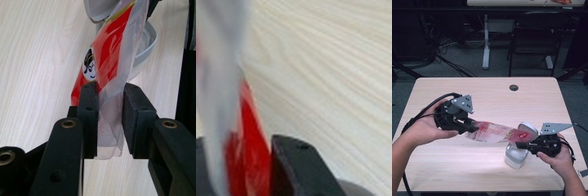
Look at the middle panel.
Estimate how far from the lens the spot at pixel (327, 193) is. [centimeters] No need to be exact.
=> 8 cm
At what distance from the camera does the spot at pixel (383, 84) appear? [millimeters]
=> 342 mm
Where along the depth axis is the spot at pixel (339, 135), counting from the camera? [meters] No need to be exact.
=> 0.31 m
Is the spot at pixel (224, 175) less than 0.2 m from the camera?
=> yes
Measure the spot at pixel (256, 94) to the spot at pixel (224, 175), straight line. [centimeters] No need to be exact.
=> 26 cm
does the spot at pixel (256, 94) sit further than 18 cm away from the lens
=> yes
